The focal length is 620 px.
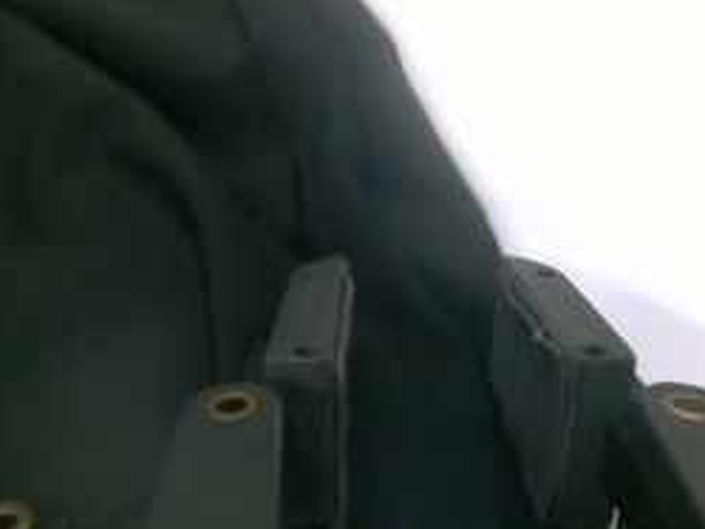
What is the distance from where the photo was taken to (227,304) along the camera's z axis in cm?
13.5

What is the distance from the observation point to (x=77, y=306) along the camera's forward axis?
14.1cm

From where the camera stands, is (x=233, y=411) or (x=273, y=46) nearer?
(x=233, y=411)

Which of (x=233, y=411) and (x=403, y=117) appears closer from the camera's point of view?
(x=233, y=411)

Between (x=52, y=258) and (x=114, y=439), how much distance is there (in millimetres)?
52

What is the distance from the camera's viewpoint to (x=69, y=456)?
0.12 m

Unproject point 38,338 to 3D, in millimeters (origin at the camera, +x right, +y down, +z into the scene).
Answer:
(-69, 16, 137)

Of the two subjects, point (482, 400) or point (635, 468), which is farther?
point (482, 400)

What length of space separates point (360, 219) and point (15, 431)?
0.08 m

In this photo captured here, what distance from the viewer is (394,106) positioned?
0.16 metres

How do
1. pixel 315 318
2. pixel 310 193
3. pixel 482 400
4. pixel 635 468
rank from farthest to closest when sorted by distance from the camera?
pixel 310 193, pixel 482 400, pixel 315 318, pixel 635 468

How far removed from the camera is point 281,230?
14.8cm

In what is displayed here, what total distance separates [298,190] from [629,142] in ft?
0.28

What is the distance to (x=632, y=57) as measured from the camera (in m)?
0.17

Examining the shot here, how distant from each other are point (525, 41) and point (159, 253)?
11.7 centimetres

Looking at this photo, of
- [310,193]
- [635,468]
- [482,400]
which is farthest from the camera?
[310,193]

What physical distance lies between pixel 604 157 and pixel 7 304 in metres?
0.15

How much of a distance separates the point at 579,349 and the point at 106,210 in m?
0.12

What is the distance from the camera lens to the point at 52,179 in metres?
0.16

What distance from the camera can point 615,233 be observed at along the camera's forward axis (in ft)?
0.48

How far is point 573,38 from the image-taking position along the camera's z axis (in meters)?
0.17

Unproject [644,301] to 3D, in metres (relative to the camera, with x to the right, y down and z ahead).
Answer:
(0.067, 0.008, 0.139)

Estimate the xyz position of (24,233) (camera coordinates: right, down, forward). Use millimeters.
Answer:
(-81, -8, 154)
